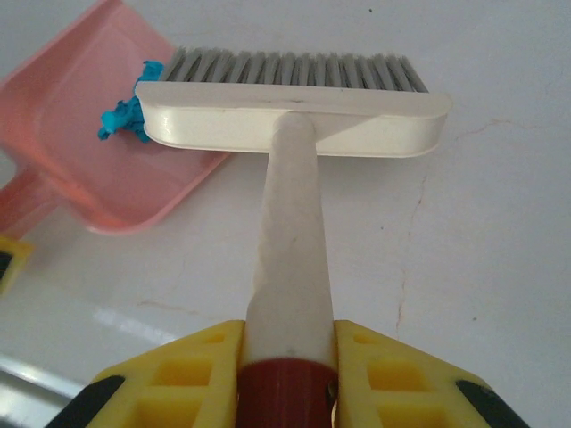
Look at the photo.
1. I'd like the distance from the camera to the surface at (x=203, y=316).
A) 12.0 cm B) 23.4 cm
B
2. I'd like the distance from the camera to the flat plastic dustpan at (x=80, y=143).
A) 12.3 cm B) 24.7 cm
B
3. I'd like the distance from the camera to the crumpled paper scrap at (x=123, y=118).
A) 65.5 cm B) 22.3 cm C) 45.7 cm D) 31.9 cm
B
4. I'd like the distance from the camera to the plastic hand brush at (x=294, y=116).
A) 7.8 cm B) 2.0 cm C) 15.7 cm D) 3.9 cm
C
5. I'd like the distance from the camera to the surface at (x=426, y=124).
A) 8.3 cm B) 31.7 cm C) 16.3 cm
C
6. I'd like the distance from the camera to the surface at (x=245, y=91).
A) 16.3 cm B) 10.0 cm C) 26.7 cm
A
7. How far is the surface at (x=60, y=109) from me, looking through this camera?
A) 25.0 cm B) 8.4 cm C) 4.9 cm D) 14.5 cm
A
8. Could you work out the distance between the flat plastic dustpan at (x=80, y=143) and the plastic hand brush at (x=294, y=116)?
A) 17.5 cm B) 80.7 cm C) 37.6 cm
A
